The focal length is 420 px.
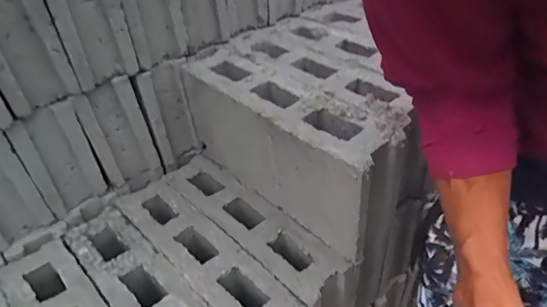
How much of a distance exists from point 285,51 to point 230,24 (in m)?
0.130

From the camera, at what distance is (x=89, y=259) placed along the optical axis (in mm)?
659

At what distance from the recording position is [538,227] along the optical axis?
1.630ft

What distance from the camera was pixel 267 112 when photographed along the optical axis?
59.6 centimetres

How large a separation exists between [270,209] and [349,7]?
494 mm

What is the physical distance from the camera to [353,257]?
617 mm

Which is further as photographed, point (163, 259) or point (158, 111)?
point (158, 111)

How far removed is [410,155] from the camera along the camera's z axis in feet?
1.950

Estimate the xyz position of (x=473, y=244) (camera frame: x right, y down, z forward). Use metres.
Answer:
(0.162, 0.074, 0.334)

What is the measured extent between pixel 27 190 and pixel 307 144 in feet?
1.498

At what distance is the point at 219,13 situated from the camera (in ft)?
2.540

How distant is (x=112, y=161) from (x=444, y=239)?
56.7 cm

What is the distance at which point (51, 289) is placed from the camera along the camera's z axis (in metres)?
0.639

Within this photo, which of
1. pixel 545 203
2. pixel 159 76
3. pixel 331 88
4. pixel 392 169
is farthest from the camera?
pixel 159 76

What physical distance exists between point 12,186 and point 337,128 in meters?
0.502

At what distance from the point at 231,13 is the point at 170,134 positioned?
10.24 inches

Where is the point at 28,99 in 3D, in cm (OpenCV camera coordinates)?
(-34.6, -7.7, 60.5)

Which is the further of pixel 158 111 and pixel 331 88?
pixel 158 111

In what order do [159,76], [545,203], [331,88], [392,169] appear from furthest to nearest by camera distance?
[159,76] → [331,88] → [392,169] → [545,203]

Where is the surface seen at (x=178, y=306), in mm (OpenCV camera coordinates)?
(-128, 208, 581)

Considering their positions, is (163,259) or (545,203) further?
(163,259)

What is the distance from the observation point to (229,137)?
2.445 ft

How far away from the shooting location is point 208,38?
80.5cm
